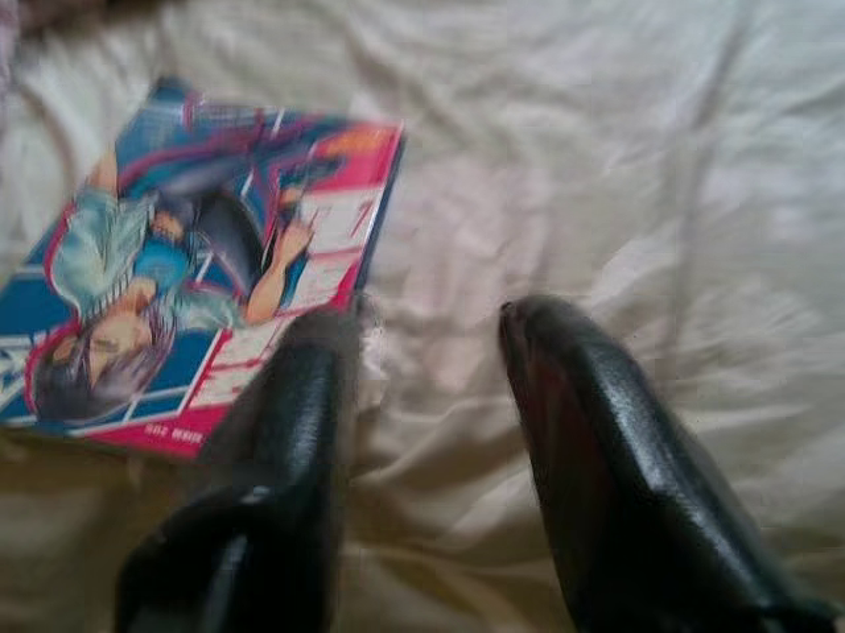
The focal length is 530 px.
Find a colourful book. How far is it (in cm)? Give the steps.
Position in the image: (227, 218)
Opposite edges: (40, 243), (348, 305)
Span in the image = √((348 − 40)² + (305 − 243)²) = 314 px
Actual span ≈ 13.0 cm
Distance from the camera = focal length × actual span ÷ span in the image = 530 × 13.0 ÷ 314 = 21.9 cm
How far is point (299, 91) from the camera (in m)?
0.304
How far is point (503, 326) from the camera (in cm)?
11.4
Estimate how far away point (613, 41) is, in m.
0.342
